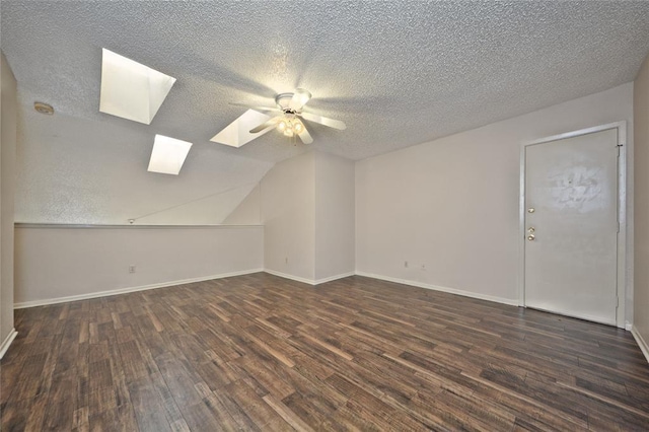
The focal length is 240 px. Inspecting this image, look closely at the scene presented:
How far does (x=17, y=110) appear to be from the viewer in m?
2.64

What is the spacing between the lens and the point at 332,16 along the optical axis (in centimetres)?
158

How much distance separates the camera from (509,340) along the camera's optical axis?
2.25 m

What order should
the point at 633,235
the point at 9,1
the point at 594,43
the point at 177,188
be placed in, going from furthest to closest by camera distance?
the point at 177,188 → the point at 633,235 → the point at 594,43 → the point at 9,1

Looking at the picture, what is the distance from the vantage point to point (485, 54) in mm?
1936

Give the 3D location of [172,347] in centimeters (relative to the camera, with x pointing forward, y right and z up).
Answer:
(215, -133, -115)

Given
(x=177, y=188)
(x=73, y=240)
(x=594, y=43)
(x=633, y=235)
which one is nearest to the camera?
(x=594, y=43)

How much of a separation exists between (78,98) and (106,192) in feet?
5.93

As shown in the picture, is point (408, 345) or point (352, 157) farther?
point (352, 157)

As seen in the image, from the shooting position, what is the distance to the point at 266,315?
2867 mm

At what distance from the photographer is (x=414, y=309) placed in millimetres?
3031

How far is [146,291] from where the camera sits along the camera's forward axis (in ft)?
12.8

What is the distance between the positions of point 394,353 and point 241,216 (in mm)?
4646

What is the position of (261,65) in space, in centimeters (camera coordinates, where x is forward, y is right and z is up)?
(204, -53, 126)

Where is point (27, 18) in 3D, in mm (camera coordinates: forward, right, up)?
(1585, -1926, 1280)

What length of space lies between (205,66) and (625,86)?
4.06 metres

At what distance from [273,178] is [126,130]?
2542mm

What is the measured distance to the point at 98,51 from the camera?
6.19 feet

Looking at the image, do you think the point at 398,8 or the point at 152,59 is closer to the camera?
the point at 398,8

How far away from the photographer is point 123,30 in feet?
5.49

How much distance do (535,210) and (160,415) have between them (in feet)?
13.4

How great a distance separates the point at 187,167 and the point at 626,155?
226 inches
